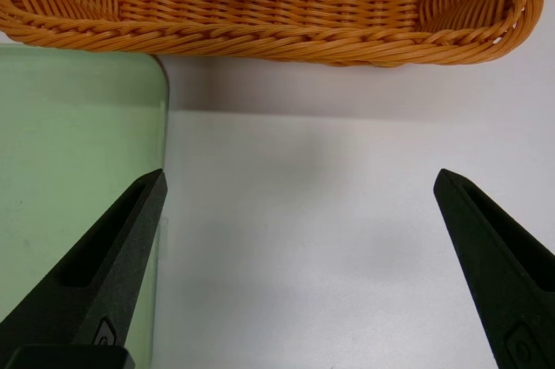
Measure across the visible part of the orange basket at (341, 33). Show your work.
True size ~ 27.3 cm
Edge pixels: (5, 33), (529, 33)
Size in pixels = 529 - 5 = 524 px
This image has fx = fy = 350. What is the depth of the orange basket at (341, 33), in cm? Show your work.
Depth = focal length * true size / size in pixels = 350 * 27.3 / 524 = 18.2 cm
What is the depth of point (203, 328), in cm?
25.9
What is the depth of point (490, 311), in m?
0.09
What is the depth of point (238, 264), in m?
0.26
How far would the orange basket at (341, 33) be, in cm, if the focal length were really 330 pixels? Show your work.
Depth = focal length * true size / size in pixels = 330 * 27.3 / 524 = 17.2 cm
